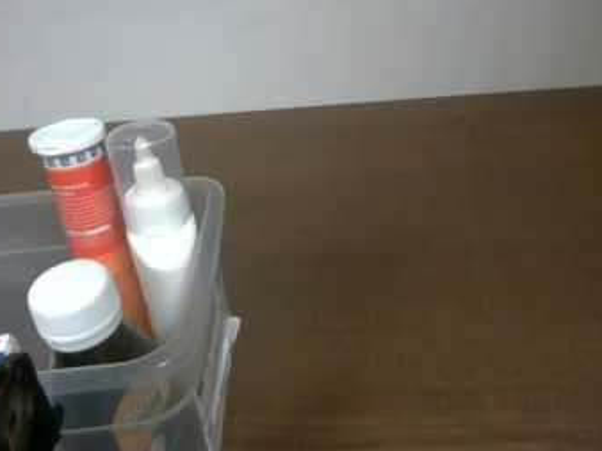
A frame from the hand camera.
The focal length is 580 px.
forward gap from the fingertips along the gripper's axis to the white cap at x=75, y=298 = 10.2 centimetres
the bottle at x=157, y=211 camera range = 25.6 centimetres
the bottle at x=157, y=211 lateral displacement relative to the gripper = Left by 7.2 centimetres
left/right shift for the white cap at x=75, y=298 = Left by 9.0 centimetres
